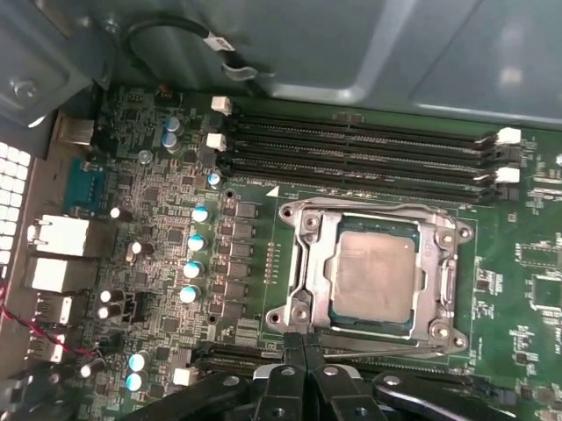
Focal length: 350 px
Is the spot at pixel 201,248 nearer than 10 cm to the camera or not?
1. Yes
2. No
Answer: 2. No
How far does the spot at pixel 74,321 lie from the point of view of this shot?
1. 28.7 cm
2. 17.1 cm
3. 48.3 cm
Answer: 2. 17.1 cm
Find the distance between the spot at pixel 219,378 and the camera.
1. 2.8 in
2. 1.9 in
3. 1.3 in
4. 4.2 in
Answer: 4. 4.2 in
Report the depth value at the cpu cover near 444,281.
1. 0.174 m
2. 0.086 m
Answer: 1. 0.174 m
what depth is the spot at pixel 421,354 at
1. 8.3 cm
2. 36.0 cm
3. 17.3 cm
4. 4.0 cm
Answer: 3. 17.3 cm
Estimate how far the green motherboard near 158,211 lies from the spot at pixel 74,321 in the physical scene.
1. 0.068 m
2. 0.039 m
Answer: 1. 0.068 m
